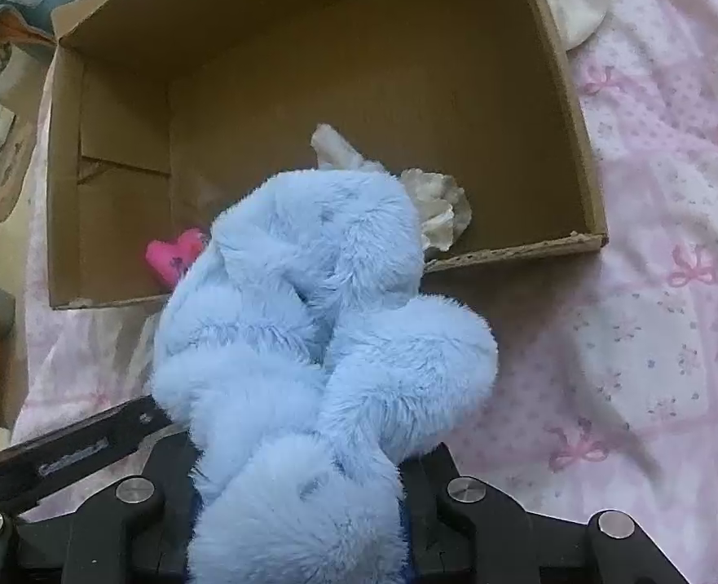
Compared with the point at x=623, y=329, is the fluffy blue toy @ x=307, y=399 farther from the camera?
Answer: no
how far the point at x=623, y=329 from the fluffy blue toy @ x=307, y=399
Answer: about 156 mm
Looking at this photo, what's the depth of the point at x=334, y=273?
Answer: about 95 mm
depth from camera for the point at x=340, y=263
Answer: about 95 mm
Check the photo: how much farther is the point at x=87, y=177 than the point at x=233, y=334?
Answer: about 189 mm
